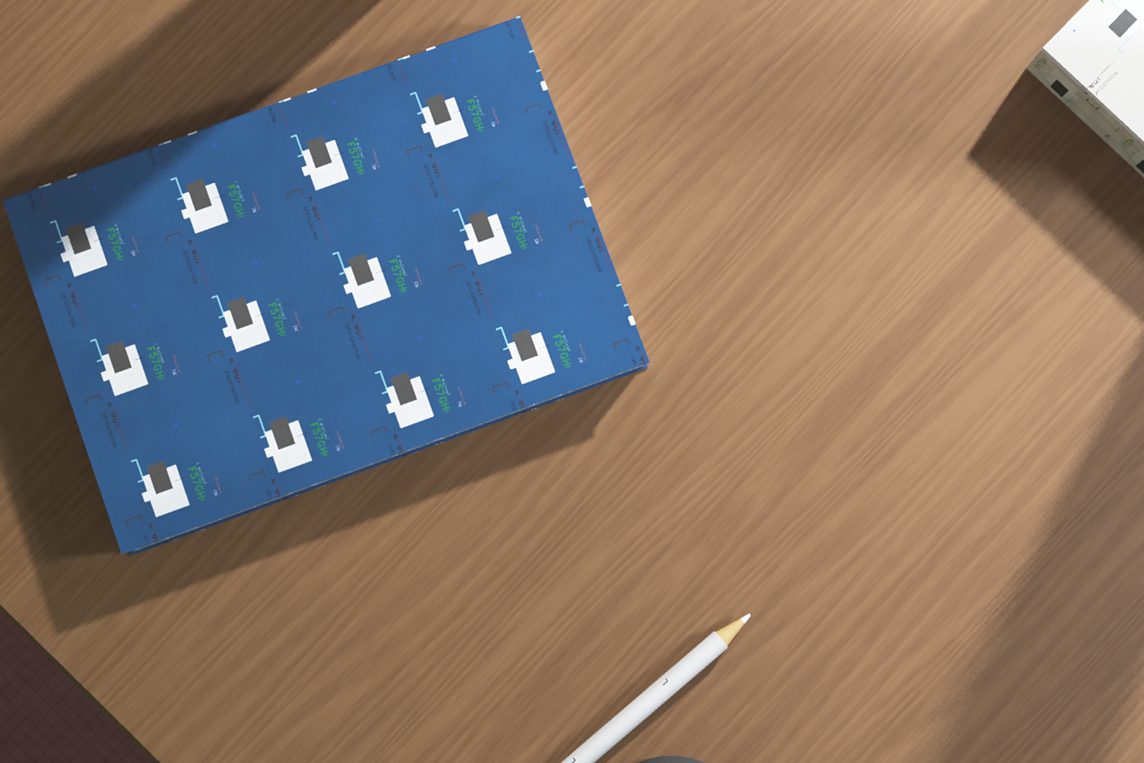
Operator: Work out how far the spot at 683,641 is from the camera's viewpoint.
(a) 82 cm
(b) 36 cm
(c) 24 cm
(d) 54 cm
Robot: (a) 82 cm
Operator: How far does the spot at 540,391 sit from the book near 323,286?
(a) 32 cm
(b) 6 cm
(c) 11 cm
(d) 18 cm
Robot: (c) 11 cm
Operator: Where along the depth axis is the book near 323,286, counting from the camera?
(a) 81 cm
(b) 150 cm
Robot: (a) 81 cm
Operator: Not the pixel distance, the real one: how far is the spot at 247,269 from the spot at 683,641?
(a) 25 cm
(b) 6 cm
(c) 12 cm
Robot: (a) 25 cm
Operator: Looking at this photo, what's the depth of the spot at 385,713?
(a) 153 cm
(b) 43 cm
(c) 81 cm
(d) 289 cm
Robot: (c) 81 cm
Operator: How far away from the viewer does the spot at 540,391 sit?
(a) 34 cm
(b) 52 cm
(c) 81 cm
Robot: (c) 81 cm
